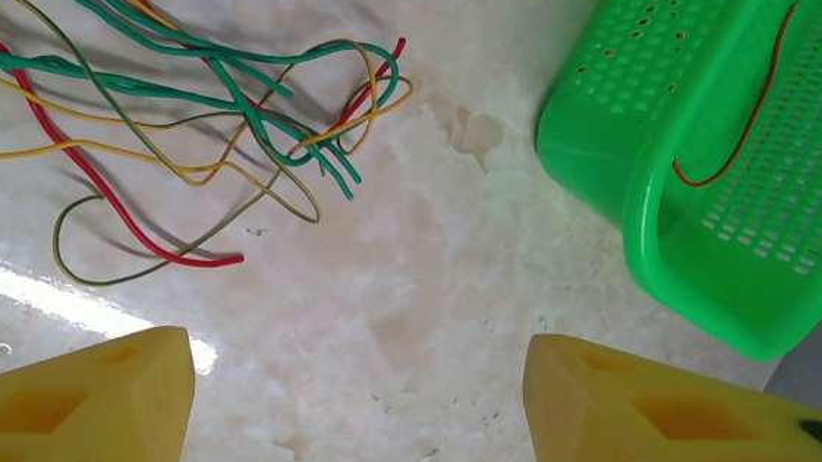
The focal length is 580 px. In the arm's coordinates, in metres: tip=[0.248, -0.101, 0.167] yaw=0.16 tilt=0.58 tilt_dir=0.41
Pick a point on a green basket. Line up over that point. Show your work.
Green basket: pixel (660, 84)
Where the gripper would land: (142, 131)
Error right in the image ≈ 0.204 m
Error up in the image ≈ 0.012 m
Image right, in the arm's axes = (cos(yaw), sin(yaw)) = (cos(0.16), sin(0.16)) = (0.987, 0.159)
Image up, in the arm's axes = (-sin(yaw), cos(yaw)) = (-0.159, 0.987)
Move = error right × image right + error up × image up = 0.204 × (0.987, 0.159) + 0.012 × (-0.159, 0.987) = (0.199, 0.044) m
New position = tip + move = (0.248, -0.101) + (0.199, 0.044) = (0.447, -0.057) m
Length of the move = √(0.199² + 0.044²) = 0.204 m
Lined up before the move (within 0.02 m)? 0.204 ≥ 0.02, so no
